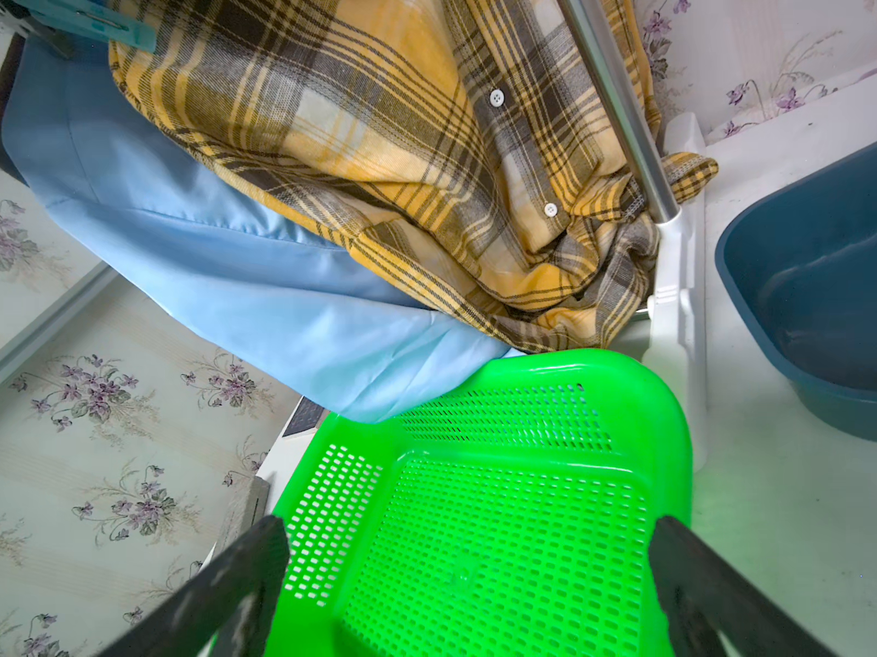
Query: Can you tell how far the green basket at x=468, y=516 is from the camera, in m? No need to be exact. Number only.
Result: 0.33
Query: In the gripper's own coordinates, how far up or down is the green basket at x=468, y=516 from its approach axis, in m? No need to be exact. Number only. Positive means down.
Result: 0.20
